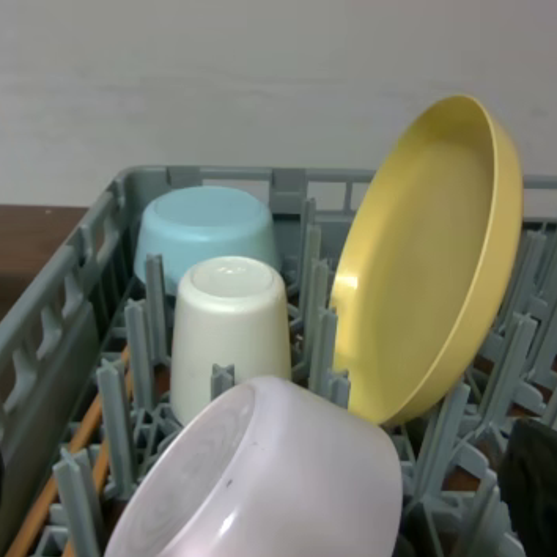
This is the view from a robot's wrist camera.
The distance between the lens and the light-blue bowl seen at <206, 222> is 365 mm.
I need to move sideways to line up with the light-blue bowl seen at <206, 222>, and the move is 27 mm to the left.
